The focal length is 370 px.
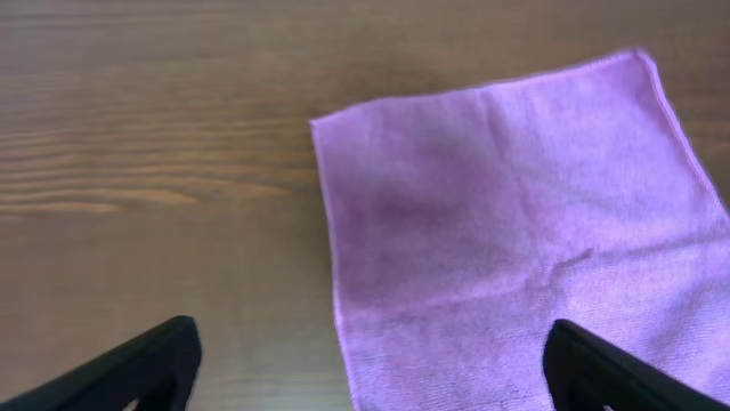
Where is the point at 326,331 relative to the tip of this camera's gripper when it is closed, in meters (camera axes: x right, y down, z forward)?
(-0.027, 0.052, 0.160)

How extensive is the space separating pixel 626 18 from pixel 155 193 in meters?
0.441

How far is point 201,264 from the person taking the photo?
0.272 meters

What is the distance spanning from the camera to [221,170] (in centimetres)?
29.6

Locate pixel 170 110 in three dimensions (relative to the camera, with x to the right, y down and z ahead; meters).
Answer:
(-0.169, -0.083, 0.316)

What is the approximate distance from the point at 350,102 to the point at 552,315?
22.4 centimetres

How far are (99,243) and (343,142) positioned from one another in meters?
0.202

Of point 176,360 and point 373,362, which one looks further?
point 373,362

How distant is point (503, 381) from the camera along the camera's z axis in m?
0.239

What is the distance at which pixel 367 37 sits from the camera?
33.8 cm

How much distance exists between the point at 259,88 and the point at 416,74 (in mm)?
138

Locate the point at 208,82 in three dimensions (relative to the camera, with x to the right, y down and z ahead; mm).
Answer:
(-141, -109, 325)

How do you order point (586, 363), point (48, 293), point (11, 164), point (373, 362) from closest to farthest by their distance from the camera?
point (586, 363) → point (373, 362) → point (48, 293) → point (11, 164)

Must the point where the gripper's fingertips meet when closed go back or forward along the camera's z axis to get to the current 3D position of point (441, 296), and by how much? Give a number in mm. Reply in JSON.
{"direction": "forward", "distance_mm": 163}

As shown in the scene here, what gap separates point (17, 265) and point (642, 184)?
1.560ft

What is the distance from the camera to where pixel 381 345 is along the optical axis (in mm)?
250

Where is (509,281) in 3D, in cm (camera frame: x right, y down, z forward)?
(9.9, 5.3, 25.9)

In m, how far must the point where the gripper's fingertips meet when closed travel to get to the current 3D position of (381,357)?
0.167

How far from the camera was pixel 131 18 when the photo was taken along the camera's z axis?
351 mm

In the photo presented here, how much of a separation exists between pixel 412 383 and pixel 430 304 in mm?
52

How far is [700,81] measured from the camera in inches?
12.35

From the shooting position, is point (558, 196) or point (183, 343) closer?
point (183, 343)

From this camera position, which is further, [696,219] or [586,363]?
[696,219]

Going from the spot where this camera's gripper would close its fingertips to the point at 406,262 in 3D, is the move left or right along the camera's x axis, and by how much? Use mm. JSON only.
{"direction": "right", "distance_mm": 29}

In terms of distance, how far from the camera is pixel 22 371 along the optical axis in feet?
0.823

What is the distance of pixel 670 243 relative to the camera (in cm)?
26.3

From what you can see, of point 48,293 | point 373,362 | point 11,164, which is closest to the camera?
point 373,362
